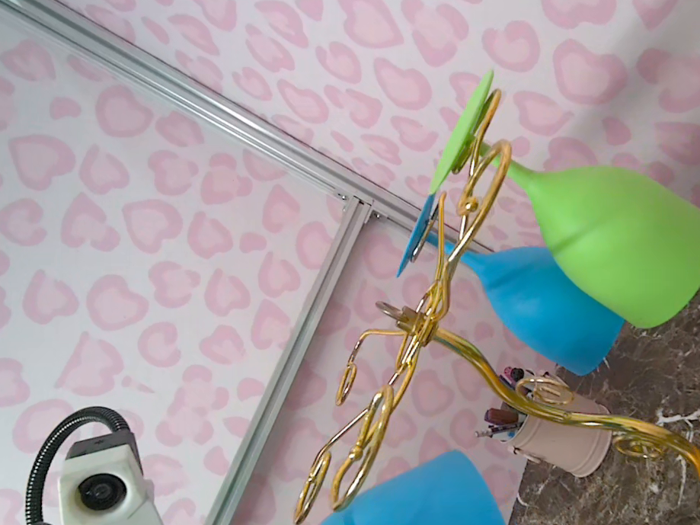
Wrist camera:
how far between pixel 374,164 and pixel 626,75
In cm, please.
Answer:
40.5 centimeters
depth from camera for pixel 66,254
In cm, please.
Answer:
79.5 centimeters
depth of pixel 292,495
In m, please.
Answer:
0.746 meters
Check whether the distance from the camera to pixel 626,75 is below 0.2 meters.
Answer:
nope
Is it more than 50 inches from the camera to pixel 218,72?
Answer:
nope
